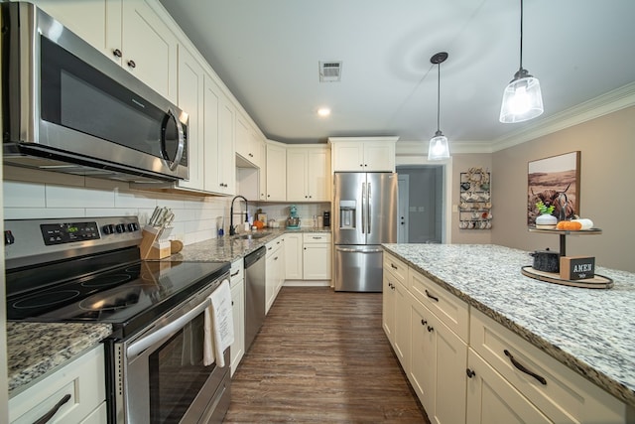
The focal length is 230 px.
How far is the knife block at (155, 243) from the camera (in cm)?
143.6
